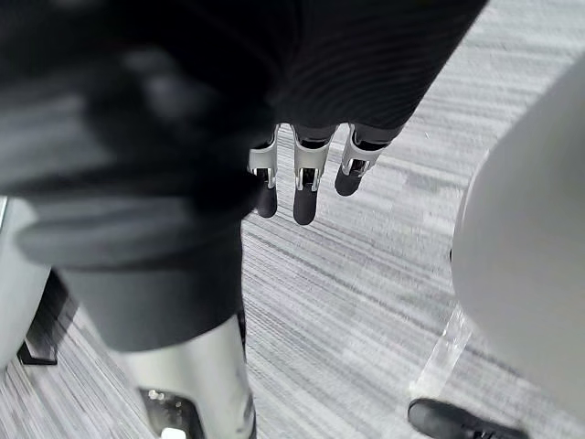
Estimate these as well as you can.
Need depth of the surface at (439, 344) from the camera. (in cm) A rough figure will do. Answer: 48
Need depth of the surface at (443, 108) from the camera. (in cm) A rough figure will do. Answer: 56
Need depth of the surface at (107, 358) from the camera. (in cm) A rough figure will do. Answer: 82
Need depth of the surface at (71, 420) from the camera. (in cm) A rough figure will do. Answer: 85
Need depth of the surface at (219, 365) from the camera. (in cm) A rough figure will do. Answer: 7
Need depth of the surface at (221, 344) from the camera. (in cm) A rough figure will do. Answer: 7
